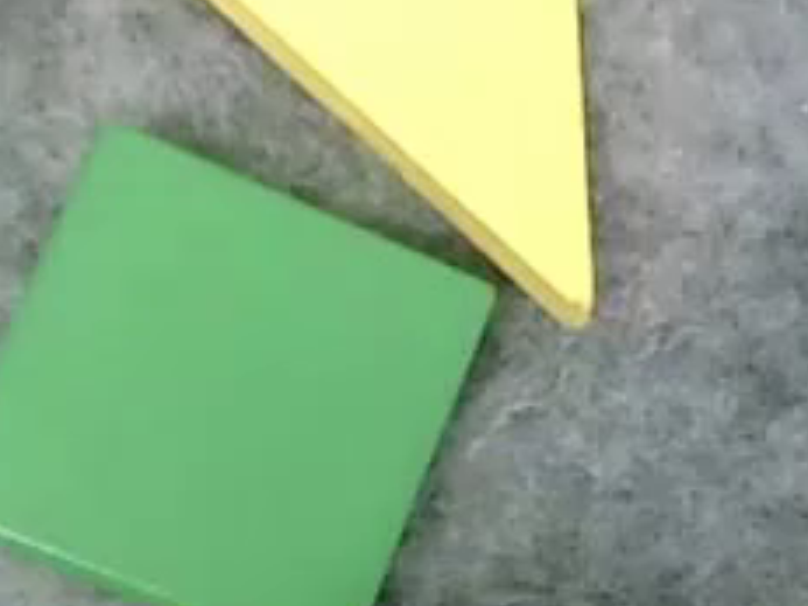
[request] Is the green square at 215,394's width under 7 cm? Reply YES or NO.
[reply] YES
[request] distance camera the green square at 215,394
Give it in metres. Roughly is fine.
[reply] The green square at 215,394 sits about 0.13 m away.
